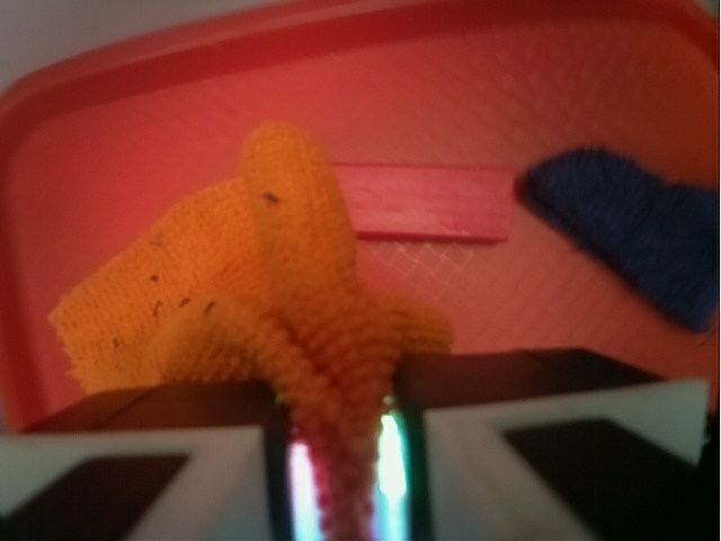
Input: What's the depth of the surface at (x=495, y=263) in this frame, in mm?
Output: Looks like 163 mm.
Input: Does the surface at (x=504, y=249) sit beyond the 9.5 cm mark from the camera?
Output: Yes
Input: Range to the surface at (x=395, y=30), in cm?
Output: 15.9 cm from the camera.
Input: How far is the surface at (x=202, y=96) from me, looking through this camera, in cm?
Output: About 17.2 cm.
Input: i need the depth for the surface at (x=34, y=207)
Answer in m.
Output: Maybe 0.185 m.
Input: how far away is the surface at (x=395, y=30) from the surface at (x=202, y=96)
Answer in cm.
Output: It comes to 9.4 cm.
